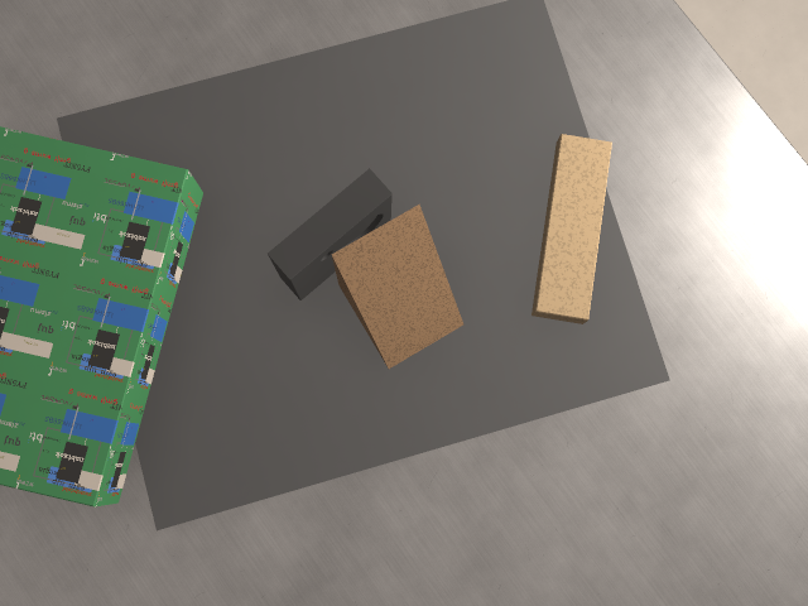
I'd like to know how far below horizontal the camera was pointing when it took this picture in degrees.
81

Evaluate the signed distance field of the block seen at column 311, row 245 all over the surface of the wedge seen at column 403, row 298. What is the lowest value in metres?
0.01

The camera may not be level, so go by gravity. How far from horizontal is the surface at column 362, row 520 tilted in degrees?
0

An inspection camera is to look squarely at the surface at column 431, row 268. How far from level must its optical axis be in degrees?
34

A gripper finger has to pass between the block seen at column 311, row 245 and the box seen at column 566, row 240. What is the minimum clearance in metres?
0.11

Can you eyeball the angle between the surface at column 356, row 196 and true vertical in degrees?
90

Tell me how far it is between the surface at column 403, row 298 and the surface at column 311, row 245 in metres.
0.08

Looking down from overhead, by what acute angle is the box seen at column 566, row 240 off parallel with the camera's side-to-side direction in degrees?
81

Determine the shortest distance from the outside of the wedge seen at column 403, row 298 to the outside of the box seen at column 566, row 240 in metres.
0.05

